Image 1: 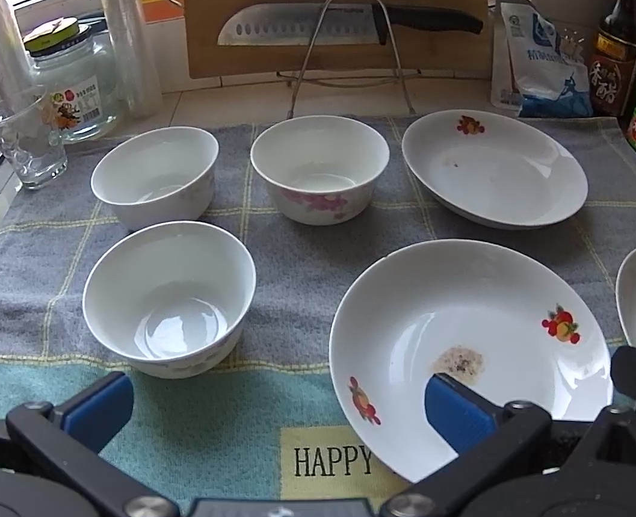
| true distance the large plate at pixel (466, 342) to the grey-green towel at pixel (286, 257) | 14.8 centimeters |
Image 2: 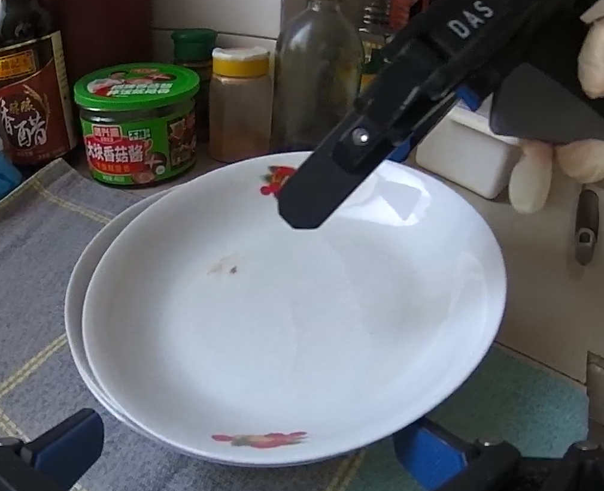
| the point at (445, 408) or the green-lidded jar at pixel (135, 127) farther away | The green-lidded jar at pixel (135, 127) |
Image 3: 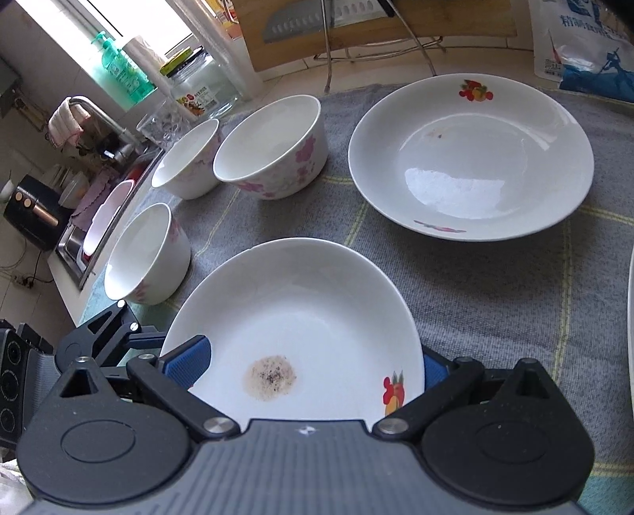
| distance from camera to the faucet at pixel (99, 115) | 54.9 centimeters |
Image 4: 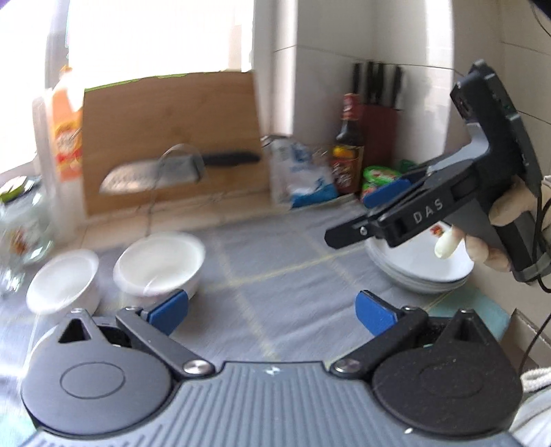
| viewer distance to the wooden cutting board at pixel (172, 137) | 41.3 centimeters |
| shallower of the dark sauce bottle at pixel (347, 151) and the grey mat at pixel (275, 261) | The grey mat |
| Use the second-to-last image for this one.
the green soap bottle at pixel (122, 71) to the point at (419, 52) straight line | 79.1 centimeters |
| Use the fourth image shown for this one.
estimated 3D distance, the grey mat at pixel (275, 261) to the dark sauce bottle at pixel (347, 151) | 30.6 centimeters |
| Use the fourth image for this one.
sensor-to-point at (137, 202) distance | 40.3 centimeters |
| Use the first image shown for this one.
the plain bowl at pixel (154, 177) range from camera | 38.7 centimeters |
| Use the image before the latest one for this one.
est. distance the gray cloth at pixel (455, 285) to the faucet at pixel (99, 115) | 85.3 centimeters |
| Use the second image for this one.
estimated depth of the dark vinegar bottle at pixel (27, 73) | 29.0 centimeters |
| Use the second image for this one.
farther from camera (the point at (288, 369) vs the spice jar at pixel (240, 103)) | The spice jar at pixel (240, 103) |
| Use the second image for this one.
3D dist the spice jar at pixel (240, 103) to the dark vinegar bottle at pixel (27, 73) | 17.8 centimeters |
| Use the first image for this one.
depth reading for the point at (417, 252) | 30.3 centimeters |
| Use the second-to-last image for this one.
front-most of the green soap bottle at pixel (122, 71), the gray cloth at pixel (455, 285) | The gray cloth |
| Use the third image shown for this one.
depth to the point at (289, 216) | 24.5 centimeters |
